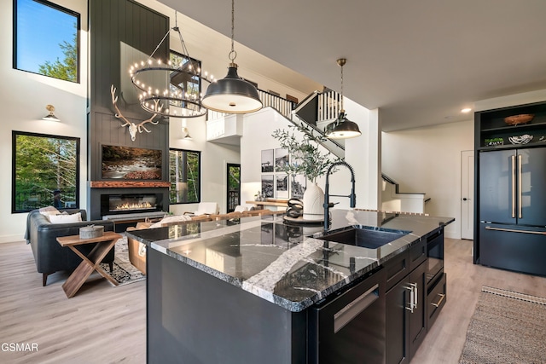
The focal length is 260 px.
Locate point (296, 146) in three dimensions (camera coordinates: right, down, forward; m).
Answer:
(0.20, -0.31, 2.22)

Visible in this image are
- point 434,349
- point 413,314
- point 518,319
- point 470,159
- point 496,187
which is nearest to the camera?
point 413,314

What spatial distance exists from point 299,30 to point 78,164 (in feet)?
22.1

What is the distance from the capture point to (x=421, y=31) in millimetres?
2344

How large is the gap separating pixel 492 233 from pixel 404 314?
3487 millimetres

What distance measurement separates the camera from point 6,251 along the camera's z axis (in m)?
4.77

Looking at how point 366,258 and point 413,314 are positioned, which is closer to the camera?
point 366,258

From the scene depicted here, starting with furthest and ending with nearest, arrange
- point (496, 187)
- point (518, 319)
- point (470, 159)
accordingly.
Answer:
point (470, 159) → point (496, 187) → point (518, 319)

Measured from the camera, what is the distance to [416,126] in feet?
20.9

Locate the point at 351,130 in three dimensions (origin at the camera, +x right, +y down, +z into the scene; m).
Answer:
(0.91, -0.60, 3.01)

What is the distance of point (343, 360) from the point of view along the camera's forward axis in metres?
0.99

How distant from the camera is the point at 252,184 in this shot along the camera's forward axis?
815cm

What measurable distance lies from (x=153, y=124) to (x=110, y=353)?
622 centimetres

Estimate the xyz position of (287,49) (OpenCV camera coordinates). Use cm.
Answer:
(15, -140, 274)

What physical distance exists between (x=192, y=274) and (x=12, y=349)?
1.97m

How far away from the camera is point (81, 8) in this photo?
669 centimetres

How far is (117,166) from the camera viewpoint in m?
6.72

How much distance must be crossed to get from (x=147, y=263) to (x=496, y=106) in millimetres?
5227

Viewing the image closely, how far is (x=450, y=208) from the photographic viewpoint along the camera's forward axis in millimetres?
6137

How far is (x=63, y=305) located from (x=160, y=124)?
5670 mm

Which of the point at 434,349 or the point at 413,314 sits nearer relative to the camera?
the point at 413,314

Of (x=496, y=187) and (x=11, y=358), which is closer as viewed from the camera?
(x=11, y=358)

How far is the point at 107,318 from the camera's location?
2.47 metres
